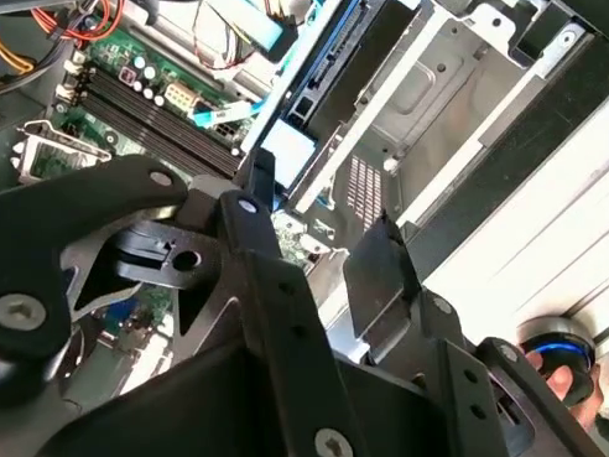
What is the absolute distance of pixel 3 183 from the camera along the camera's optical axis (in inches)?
15.35

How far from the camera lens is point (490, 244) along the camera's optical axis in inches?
16.06

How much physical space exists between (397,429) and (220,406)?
31 mm

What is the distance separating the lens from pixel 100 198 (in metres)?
0.09

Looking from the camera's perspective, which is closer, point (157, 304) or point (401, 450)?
point (401, 450)

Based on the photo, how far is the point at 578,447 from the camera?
0.10 m

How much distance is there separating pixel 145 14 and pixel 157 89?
0.168 ft

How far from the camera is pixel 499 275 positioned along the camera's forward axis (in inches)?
16.55

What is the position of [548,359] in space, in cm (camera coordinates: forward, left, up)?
(41.3, -20.5, -11.1)

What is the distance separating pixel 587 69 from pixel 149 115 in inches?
11.40

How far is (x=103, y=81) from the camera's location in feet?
1.18

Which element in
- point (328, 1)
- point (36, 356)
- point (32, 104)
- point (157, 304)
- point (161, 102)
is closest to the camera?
point (36, 356)

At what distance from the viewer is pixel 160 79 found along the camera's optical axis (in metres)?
0.36

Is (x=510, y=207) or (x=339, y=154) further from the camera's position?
(x=510, y=207)

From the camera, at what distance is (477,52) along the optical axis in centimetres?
33.7

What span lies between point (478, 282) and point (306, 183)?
0.25 meters

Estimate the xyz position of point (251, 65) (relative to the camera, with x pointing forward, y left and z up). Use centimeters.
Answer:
(35.5, 3.8, 11.7)

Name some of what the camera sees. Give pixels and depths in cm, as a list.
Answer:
- disk [338, 65]: 20.9 cm
